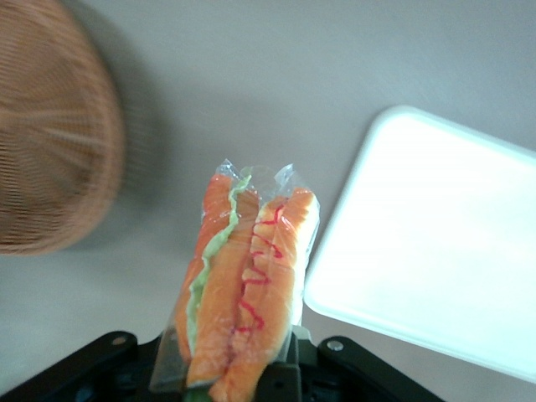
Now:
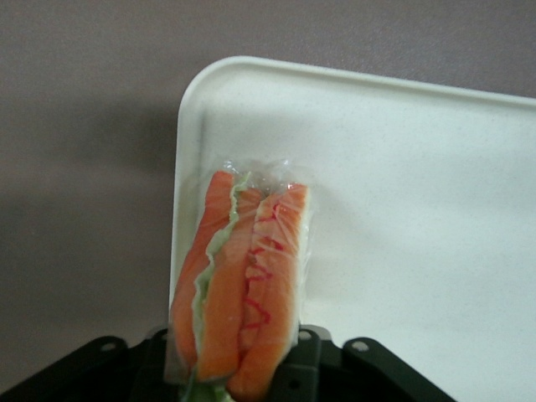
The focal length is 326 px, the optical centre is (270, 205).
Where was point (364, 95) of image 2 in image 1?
[462, 135]
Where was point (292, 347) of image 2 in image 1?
on the gripper
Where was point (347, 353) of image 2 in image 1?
on the gripper
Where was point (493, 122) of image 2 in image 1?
[519, 161]
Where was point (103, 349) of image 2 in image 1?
on the gripper
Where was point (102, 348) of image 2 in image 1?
on the gripper
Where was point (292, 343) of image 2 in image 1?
on the gripper
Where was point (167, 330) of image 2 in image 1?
on the gripper
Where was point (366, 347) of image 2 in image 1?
on the gripper
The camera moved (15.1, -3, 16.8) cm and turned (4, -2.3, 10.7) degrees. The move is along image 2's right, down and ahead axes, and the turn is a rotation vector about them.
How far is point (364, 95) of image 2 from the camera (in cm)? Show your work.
Same point in image 1: (462, 135)
Lens distortion: small
Without the rotation = (462, 135) rotated by (-4, 2.3, -10.7) degrees = (462, 121)
Shift in x = 462 - 364 = 98 px
Pixels from centre = 462 - 270 = 192 px
Depth = (focal length * move right - pixels from centre * move ahead) / shift = (326 * 15.1 - 192 * 16.8) / 98 = (4922.6 - 3225.6) / 98 = 1697 / 98 = 17.3 cm
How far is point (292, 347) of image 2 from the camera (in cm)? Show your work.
Same point in image 1: it moves with the camera, so can't triangulate
Depth ≈ 10.8 cm
